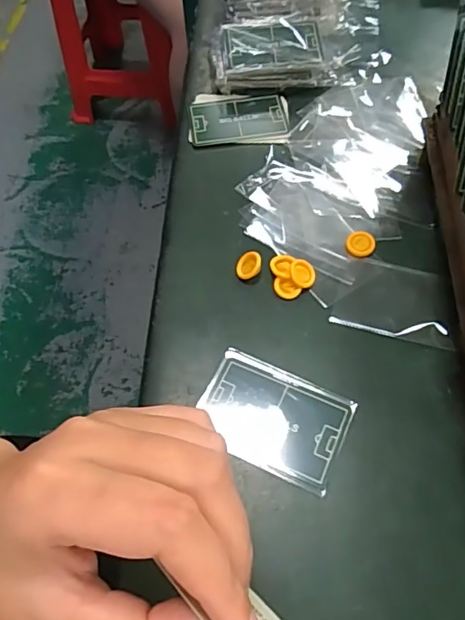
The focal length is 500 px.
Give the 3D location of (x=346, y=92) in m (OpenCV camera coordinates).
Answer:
(0.100, -0.191, 0.438)

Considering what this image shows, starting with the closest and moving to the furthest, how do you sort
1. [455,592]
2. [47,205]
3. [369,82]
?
[455,592], [369,82], [47,205]

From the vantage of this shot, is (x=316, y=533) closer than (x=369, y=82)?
Yes

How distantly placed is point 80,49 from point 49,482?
60.81 inches

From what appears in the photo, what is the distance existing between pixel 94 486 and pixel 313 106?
38.1 cm

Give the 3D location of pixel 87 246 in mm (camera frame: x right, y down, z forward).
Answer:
(-386, -169, 1320)

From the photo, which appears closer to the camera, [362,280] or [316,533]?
[316,533]

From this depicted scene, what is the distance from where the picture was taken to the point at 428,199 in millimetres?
384

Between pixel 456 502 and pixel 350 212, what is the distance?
0.210 meters

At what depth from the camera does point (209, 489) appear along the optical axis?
0.156m

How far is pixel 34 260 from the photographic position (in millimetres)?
1301

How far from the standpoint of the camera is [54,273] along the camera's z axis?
1279 mm

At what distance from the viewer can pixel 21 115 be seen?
1.620 meters

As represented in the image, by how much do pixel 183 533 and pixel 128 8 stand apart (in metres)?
1.881

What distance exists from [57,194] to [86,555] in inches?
55.21

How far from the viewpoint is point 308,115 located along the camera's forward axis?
426mm

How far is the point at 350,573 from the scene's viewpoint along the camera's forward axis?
0.265 m

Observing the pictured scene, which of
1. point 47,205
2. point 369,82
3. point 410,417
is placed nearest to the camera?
point 410,417

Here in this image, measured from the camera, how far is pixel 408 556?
26.7 cm

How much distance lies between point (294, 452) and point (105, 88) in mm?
1489

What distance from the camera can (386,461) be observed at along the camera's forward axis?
28.9 cm

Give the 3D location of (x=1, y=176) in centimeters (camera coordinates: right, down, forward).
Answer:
(-68.9, -39.9, 148.1)

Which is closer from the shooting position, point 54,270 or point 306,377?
point 306,377
